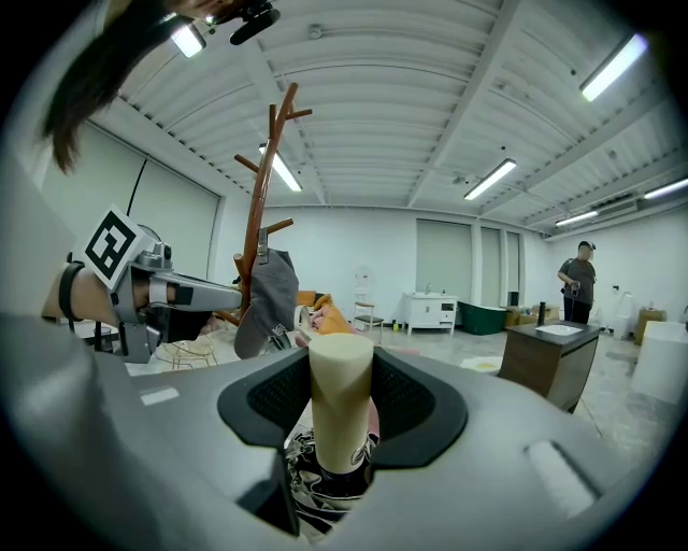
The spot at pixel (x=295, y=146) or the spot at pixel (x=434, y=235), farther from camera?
The spot at pixel (x=434, y=235).
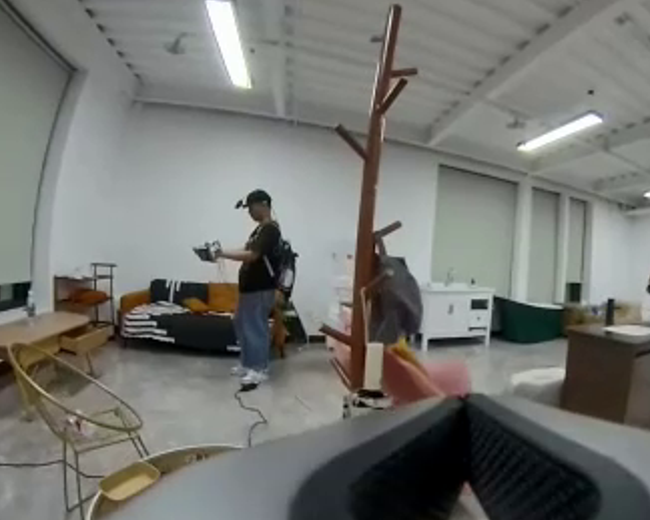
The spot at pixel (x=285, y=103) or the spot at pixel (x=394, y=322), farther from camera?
The spot at pixel (x=285, y=103).
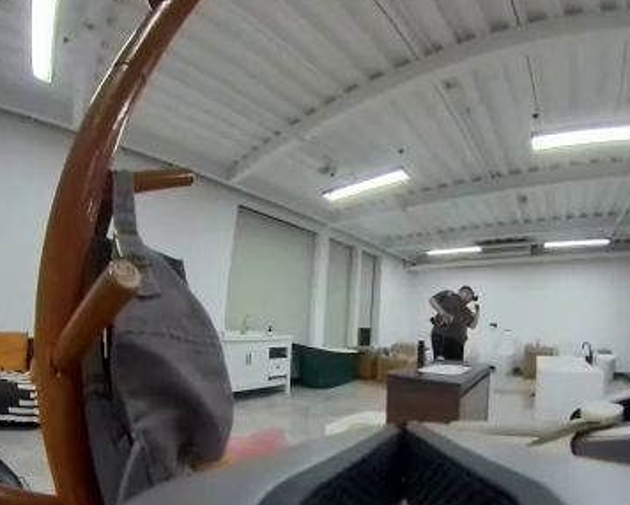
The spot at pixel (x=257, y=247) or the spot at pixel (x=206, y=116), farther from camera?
The spot at pixel (x=257, y=247).
